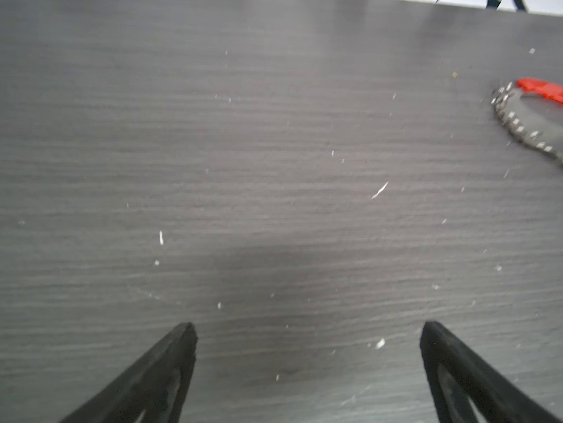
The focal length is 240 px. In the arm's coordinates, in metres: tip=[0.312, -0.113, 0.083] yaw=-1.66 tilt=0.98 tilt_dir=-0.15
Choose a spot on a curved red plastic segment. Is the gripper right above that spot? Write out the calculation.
Curved red plastic segment: pixel (552, 91)
Where the gripper would land: (293, 341)
Offset right in the picture ≈ 0.328 m
Offset up in the picture ≈ 0.261 m
Picture right, in the arm's axes = (cos(yaw), sin(yaw)) = (cos(-1.66), sin(-1.66)) = (-0.089, -0.996)
Picture up, in the arm's axes = (-sin(yaw), cos(yaw)) = (0.996, -0.089)
Move = offset right × picture right + offset up × picture up = 0.328 × (-0.089, -0.996) + 0.261 × (0.996, -0.089) = (0.231, -0.350) m
Target = tip + move = (0.312, -0.113) + (0.231, -0.350) = (0.543, -0.463) m
Distance to move = √(0.231² + (-0.350)²) = 0.419 m
Lined up (within 0.02 m)? 0.419 ≥ 0.02, so no
